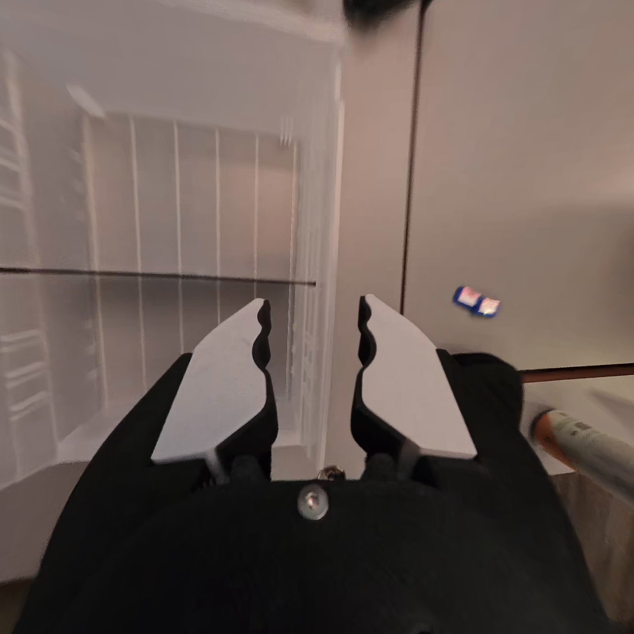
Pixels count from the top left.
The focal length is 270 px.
Q1. Which one is deeper in the image, the dark divider seen at 154,273 or the sleeve seen at 583,442?
A1. sleeve

Q2. Estimate the distance between the camera and the spot at pixel 13,176. Give it in inches.
A2. 6.6

Q3. Let me know how far beyond the spot at pixel 232,463 the spot at pixel 276,466 sits along the viewing direction. Give it in inches.
A3. 9.2

Q4. Let me know the depth of the spot at pixel 430,581. Give it in inches.
A4. 1.6

